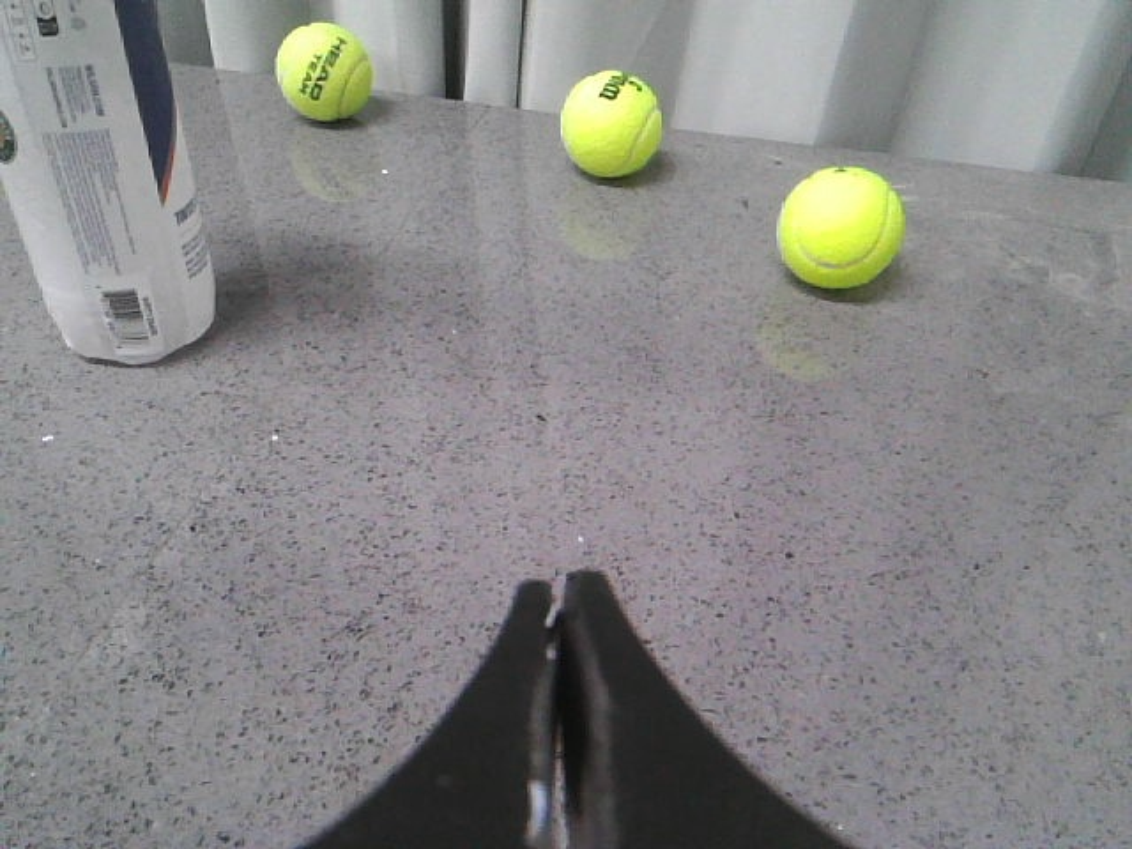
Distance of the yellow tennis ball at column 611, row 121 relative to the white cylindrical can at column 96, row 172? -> It comes to 31.6 cm.
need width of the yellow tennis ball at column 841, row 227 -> I'd put it at 6.6 cm.
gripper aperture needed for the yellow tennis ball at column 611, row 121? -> It measures about 6.7 cm.
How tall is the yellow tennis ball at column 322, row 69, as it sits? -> Its top is 6.1 cm up.
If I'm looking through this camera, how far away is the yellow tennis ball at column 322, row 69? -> 60.6 cm, roughly.
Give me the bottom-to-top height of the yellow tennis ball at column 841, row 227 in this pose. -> I'd say 6.1 cm.
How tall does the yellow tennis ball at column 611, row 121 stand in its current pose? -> It's 6.1 cm tall.
